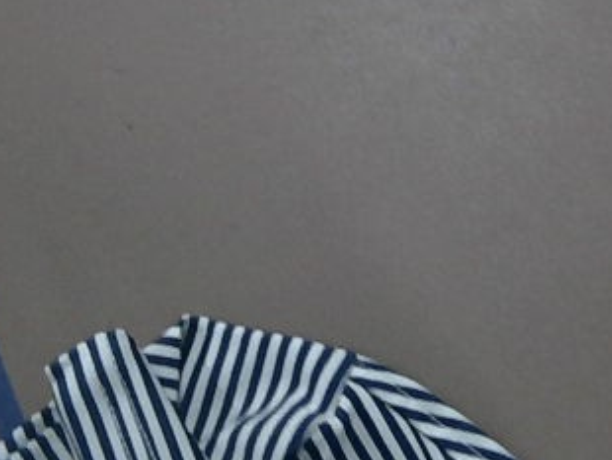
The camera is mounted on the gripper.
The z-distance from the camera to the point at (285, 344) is 26.9cm.
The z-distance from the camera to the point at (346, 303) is 27.2cm.
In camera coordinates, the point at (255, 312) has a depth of 27.6cm.
